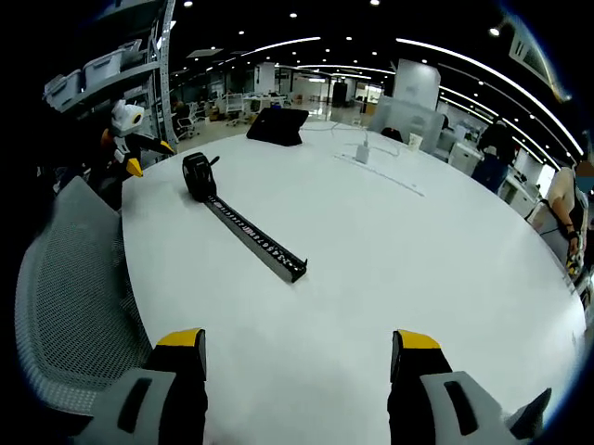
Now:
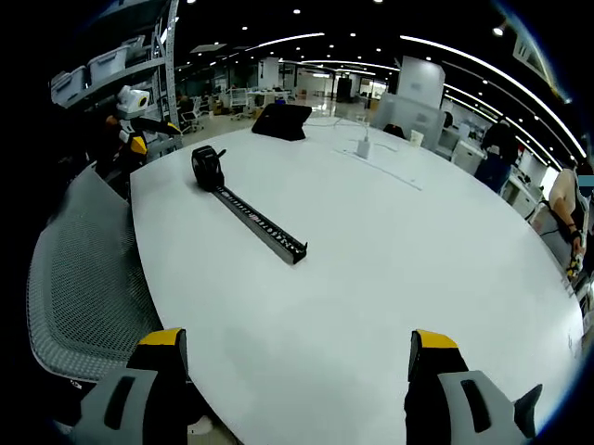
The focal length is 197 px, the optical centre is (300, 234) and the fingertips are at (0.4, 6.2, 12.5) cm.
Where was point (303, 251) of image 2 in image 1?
[302, 268]
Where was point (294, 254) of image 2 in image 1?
[293, 272]
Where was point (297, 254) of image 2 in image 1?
[296, 272]
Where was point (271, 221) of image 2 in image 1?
[266, 234]
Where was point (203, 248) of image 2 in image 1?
[194, 265]
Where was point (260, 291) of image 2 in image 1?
[256, 313]
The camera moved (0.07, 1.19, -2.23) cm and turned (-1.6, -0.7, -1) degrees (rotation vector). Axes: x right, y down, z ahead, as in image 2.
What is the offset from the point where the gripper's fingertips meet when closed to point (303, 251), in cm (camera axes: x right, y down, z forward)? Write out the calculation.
Same point in image 1: (302, 268)
Lens distortion: too large to triangulate
Depth by eye ≈ 24.8 cm
Right of the camera = (x - centre x) · depth / focal length = (303 - 300) · 24.8 / 197 = 0.4 cm
Down from the camera = (y - centre y) · depth / focal length = (251 - 234) · 24.8 / 197 = 2.1 cm
From the fingertips = (right, down, depth) - fingertips = (0.4, 2.1, 24.8) - (0.4, 6.2, 12.5) = (0.0, -4.1, 12.3) cm
Between the fingers? no
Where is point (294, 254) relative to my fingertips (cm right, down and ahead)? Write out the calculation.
Same point in image 1: (293, 272)
Lens distortion: small
With the camera's turn undone = (293, 272) rotated by (1.6, 0.7, 1) degrees = (295, 266)
Disparity in y = 266 - 254 = 12 px
Pixels from centre = 266 - 234 = 32 px
Depth = (focal length · move down - pixels from centre · move ahead) / disparity = (197 · 1.19 - 32 · (-2.23)) / 12 = (234.43 - (-71.36)) / 12 = 305.79 / 12 = 25.5 cm
Right of the camera = (x - centre x) · depth / focal length = (294 - 300) · 25.5 / 197 = -0.8 cm
Down from the camera = (y - centre y) · depth / focal length = (254 - 234) · 25.5 / 197 = 2.6 cm
From the fingertips = (right, down, depth) - fingertips = (-0.8, 2.6, 25.5) - (0.4, 6.2, 12.5) = (-1.2, -3.6, 13.0) cm
Between the fingers? no
